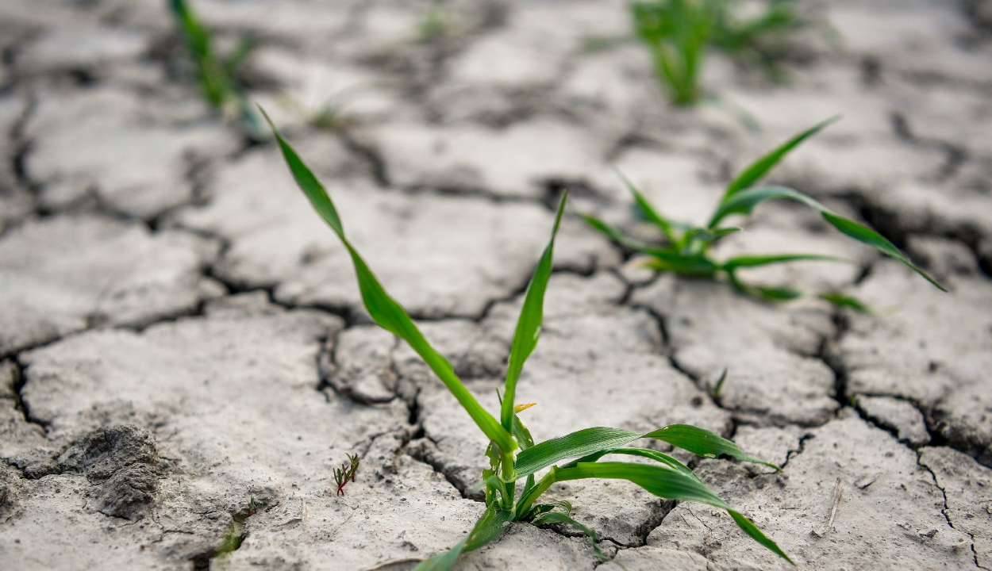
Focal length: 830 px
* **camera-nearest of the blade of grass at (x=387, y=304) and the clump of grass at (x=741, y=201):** the blade of grass
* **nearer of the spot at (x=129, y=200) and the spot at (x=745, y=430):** the spot at (x=745, y=430)
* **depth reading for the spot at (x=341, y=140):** 46.5 centimetres
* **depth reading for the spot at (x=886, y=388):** 31.6 centimetres
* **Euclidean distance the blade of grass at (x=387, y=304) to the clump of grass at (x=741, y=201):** 16.7 centimetres
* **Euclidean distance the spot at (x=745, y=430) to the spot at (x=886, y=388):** 6.1 centimetres
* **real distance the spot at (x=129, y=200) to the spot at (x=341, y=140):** 11.6 centimetres
